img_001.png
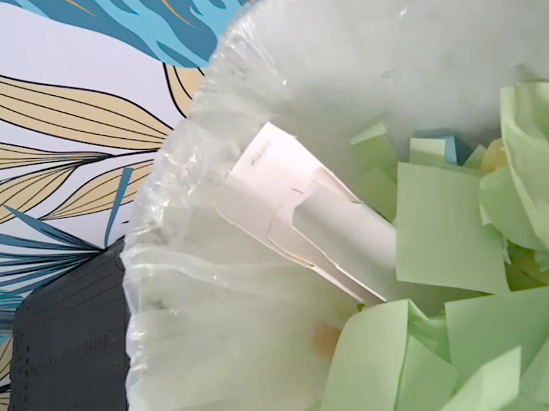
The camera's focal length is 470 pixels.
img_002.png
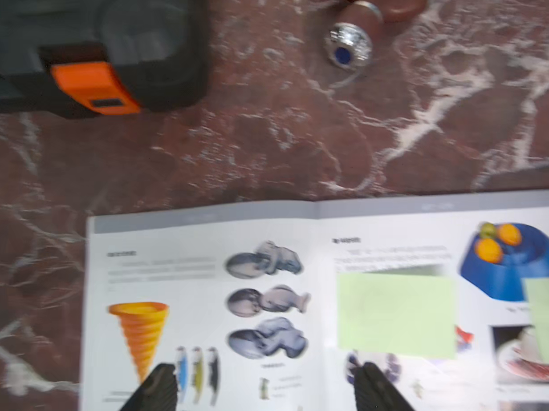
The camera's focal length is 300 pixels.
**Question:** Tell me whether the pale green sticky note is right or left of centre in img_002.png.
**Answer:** right

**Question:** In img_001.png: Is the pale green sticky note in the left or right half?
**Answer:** right

